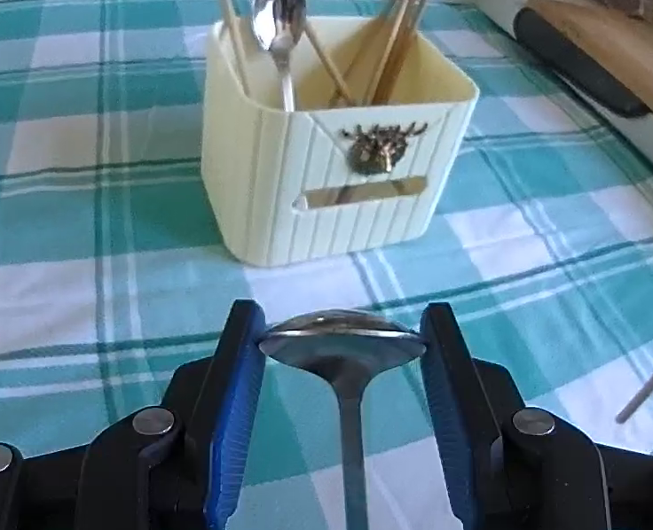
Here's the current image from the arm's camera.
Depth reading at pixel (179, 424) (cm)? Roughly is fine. 7
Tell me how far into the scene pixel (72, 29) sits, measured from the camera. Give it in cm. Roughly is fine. 54
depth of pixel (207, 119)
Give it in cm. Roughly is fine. 37
